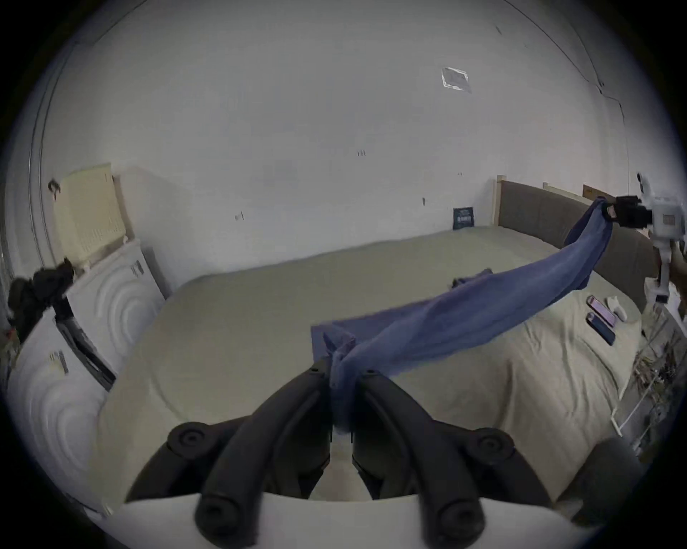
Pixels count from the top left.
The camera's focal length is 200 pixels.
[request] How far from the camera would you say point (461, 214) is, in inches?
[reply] 43.9in.
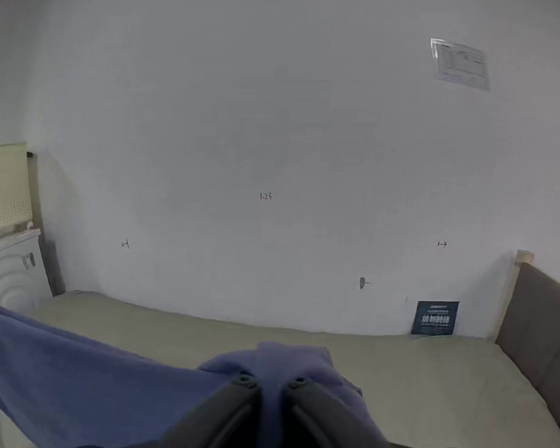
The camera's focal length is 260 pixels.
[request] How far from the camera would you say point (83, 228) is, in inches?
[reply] 40.4in.
